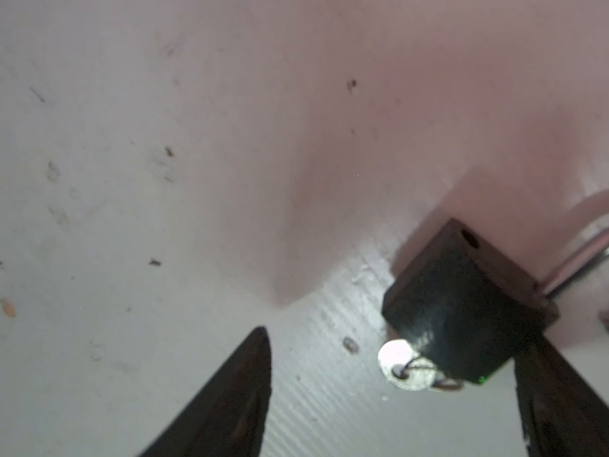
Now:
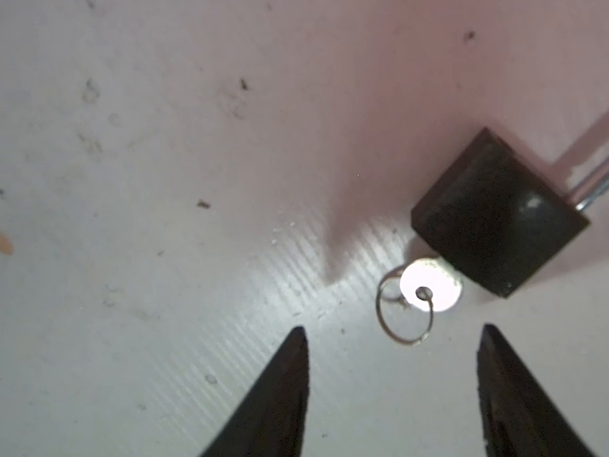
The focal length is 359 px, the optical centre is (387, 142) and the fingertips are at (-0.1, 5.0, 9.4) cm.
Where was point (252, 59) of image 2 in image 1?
[171, 129]
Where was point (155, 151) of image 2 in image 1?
[109, 218]
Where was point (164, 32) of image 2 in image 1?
[98, 115]
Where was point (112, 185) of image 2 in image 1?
[81, 250]
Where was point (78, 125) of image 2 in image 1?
[48, 200]
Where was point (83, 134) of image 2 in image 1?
[52, 208]
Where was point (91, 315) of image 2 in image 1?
[83, 369]
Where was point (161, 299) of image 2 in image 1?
[136, 352]
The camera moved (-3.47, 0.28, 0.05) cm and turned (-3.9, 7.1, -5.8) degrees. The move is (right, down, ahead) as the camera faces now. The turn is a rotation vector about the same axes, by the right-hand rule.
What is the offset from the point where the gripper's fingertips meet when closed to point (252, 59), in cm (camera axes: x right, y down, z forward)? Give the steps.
Match in image 1: (171, 129)
Lens distortion: small
Corrected for the turn = (171, 129) rotated by (3.9, -7.1, 5.8) degrees = (107, 76)
Parallax in x = 107 − 252 = -145 px
Pixels from centre = 107 − 387 = -280 px
Depth = (focal length × move right − pixels from centre × move ahead) ÷ parallax = (359 × (-3.47) − (-280) × 0.05) ÷ (-145) = (-1245.73 − (-14)) ÷ (-145) = -1231.73 ÷ (-145) = 8.5 cm
Right of the camera = (x − centre x) × depth ÷ focal length = (252 − 387) × 8.5 ÷ 359 = -3.2 cm
Down from the camera = (y − centre y) × depth ÷ focal length = (59 − 142) × 8.5 ÷ 359 = -2.0 cm
From the fingertips = (right, down, depth) − fingertips = (-3.2, -2.0, 8.5) − (-0.1, 5.0, 9.4) = (-3.1, -7.0, -0.9) cm
Between the fingers? no
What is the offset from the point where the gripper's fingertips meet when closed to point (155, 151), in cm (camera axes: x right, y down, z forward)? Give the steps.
Match in image 1: (109, 218)
Lens distortion: small
Corrected for the turn = (109, 218) rotated by (3.9, -7.1, 5.8) degrees = (27, 166)
Parallax in x = 27 − 155 = -128 px
Pixels from centre = 27 − 387 = -360 px
Depth = (focal length × move right − pixels from centre × move ahead) ÷ parallax = (359 × (-3.47) − (-360) × 0.05) ÷ (-128) = (-1245.73 − (-18)) ÷ (-128) = -1227.73 ÷ (-128) = 9.6 cm
Right of the camera = (x − centre x) × depth ÷ focal length = (155 − 387) × 9.6 ÷ 359 = -6.2 cm
Down from the camera = (y − centre y) × depth ÷ focal length = (151 − 142) × 9.6 ÷ 359 = 0.2 cm
From the fingertips = (right, down, depth) − fingertips = (-6.2, 0.2, 9.6) − (-0.1, 5.0, 9.4) = (-6.1, -4.8, 0.2) cm
Between the fingers? no
